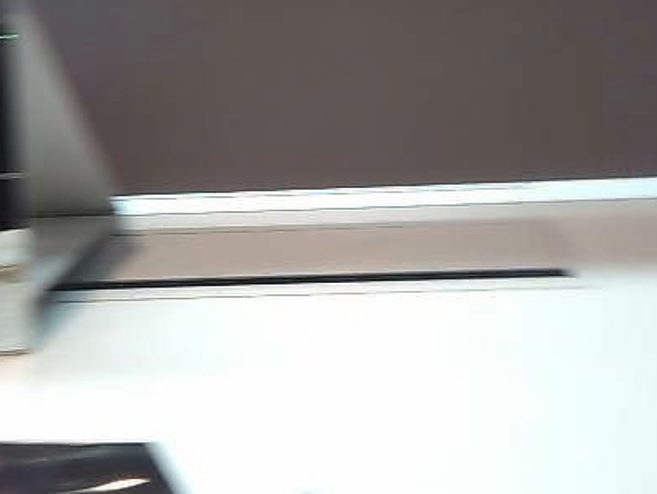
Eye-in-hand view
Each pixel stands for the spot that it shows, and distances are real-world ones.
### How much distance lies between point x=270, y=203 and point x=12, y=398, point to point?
284 mm

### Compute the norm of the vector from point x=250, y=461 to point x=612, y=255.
321 mm

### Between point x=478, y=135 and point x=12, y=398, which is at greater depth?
Point x=478, y=135

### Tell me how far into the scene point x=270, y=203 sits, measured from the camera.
642 mm

